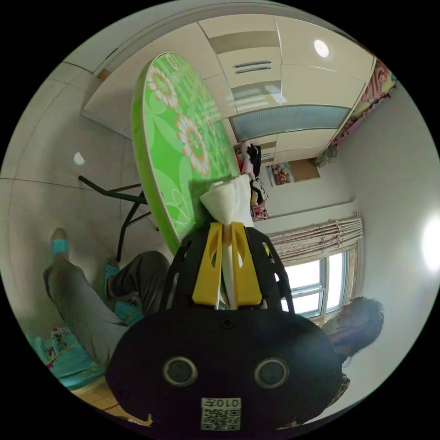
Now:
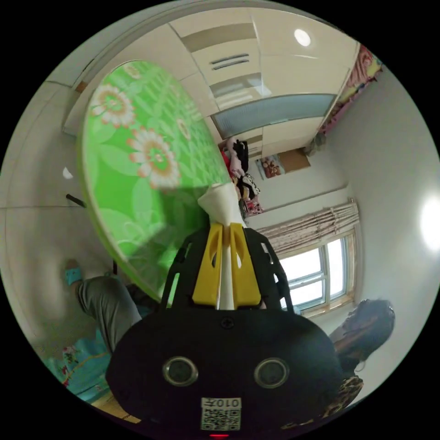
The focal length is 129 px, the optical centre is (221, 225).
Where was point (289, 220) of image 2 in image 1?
[294, 228]
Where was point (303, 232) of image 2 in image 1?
[306, 241]
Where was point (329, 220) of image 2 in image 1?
[333, 232]
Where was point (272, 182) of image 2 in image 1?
[281, 189]
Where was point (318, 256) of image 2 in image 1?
[319, 268]
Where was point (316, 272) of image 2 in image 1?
[315, 283]
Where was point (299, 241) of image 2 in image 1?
[302, 251]
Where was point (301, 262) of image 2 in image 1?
[301, 272]
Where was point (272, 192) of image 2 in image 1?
[279, 199]
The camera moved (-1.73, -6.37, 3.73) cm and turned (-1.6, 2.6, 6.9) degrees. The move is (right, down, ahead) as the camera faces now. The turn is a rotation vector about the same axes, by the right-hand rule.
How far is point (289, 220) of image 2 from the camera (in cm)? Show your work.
Match in image 1: (294, 228)
Lens distortion: too large to triangulate
Estimated depth ≈ 229.2 cm
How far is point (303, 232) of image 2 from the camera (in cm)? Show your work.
Match in image 1: (306, 241)
Lens distortion: too large to triangulate
Estimated depth ≈ 210.5 cm
